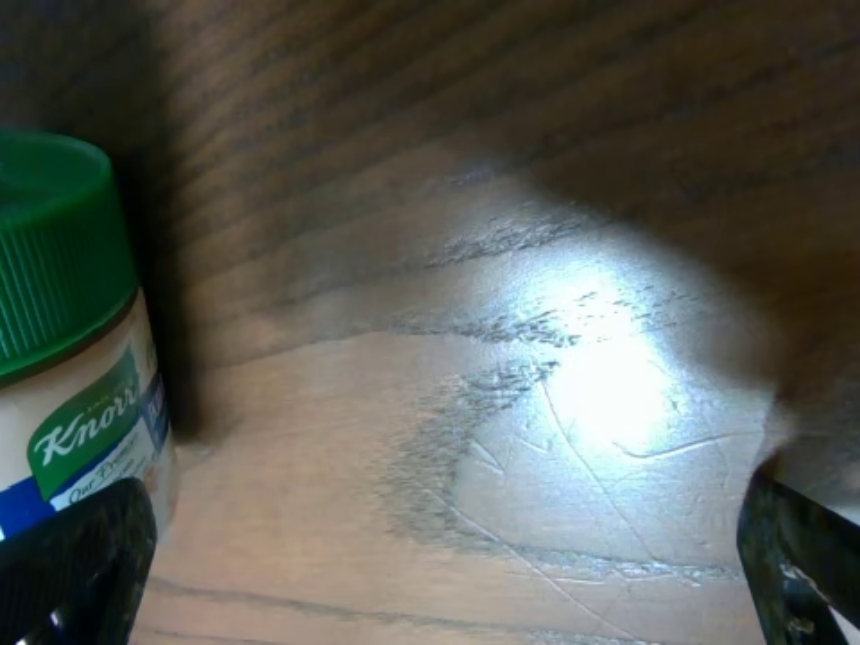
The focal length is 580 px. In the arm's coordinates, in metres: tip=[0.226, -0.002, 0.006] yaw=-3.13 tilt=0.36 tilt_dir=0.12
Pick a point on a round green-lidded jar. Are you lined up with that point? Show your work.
Round green-lidded jar: pixel (20, 418)
Spot straight below the gripper: (477, 453)
Gap right in the image: about -0.057 m
Gap up in the image: about 0.023 m
Image right, in the arm's axes = (cos(yaw), sin(yaw)) = (cos(-3.13), sin(-3.13)) = (-1.000, -0.012)
Image up, in the arm's axes = (-sin(yaw), cos(yaw)) = (0.012, -1.000)
Move = gap right * image right + gap up * image up = -0.057 * (-1.000, -0.012) + 0.023 * (0.012, -1.000) = (0.057, -0.022) m
New position = tip + move = (0.226, -0.002) + (0.057, -0.022) = (0.283, -0.024) m
Distance to move = sqrt(0.057^2 + (-0.022)^2) = 0.061 m
Lined up (within 0.02 m)? 0.061 >= 0.02, so no
